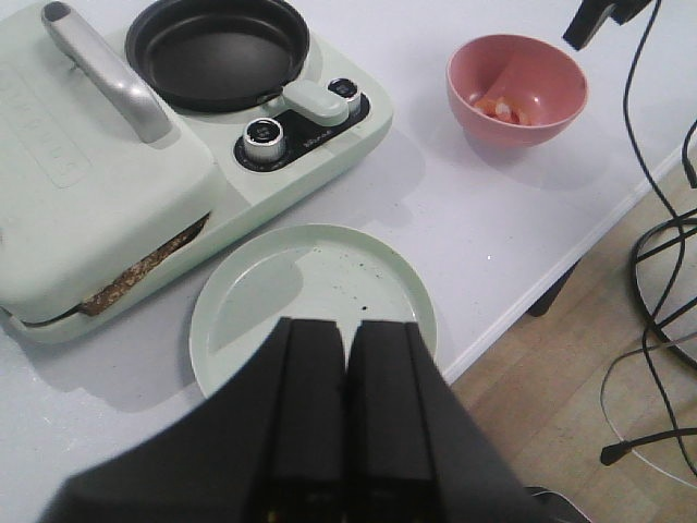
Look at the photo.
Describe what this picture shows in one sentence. Looking down past a dark gripper, the photo shows a white tabletop with a pale cooker, a light green plate and a pink bowl holding some orange pieces, with cables near the wooden-looking floor.
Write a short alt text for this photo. A pale green cooking appliance with a small black pan sits on a white table beside an empty plate and a pink bowl.
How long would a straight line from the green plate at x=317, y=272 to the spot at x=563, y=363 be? 1.021 metres
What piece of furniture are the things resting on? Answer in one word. Table
